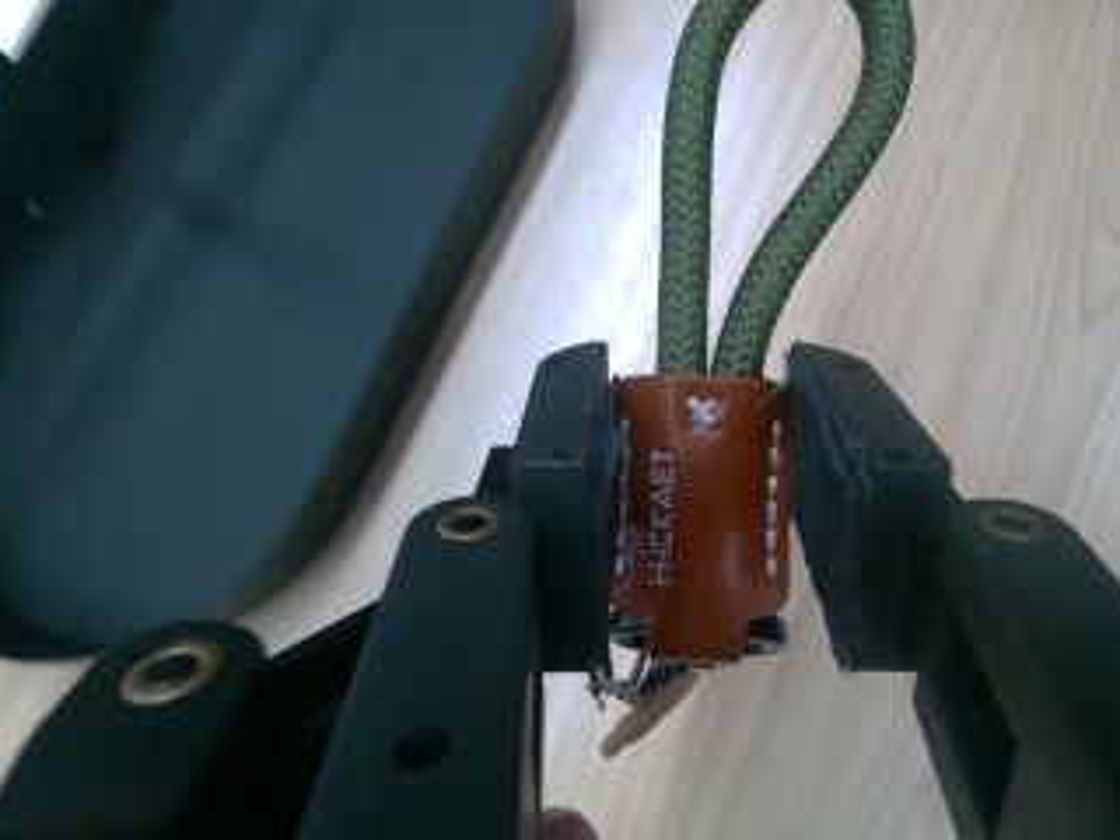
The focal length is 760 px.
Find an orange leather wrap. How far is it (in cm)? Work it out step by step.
Position in the image: (705, 463)
Edge pixels: (701, 379), (701, 663)
Size in the image = 663 - 379 = 284 px
Real size ≈ 3.4 cm
Depth = focal length × real size / size in the image = 760 × 3.4 / 284 = 9.1 cm
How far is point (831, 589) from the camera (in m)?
0.09
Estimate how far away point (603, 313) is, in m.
0.24
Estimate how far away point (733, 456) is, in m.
0.09
